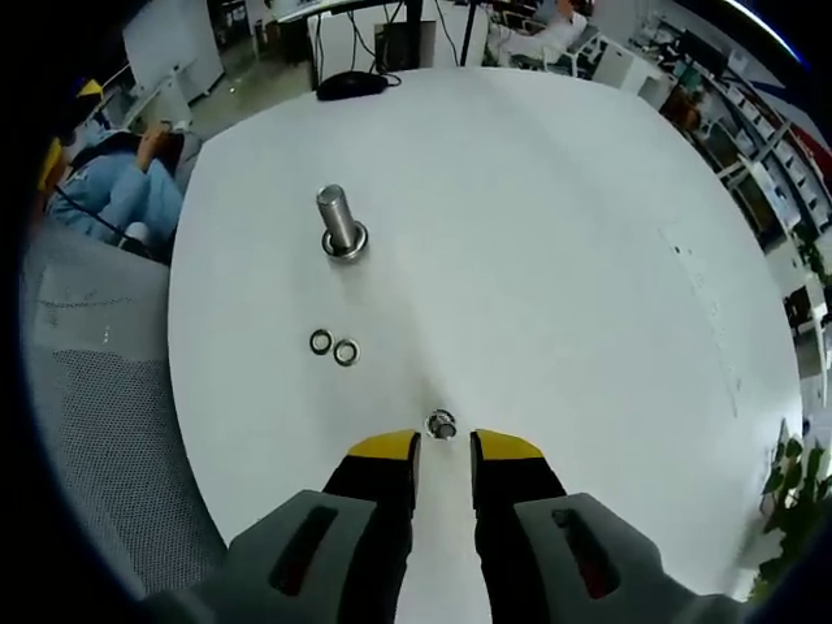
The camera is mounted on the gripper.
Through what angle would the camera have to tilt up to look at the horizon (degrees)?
70
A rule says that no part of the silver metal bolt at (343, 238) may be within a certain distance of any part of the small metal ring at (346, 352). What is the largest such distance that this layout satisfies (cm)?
5.9
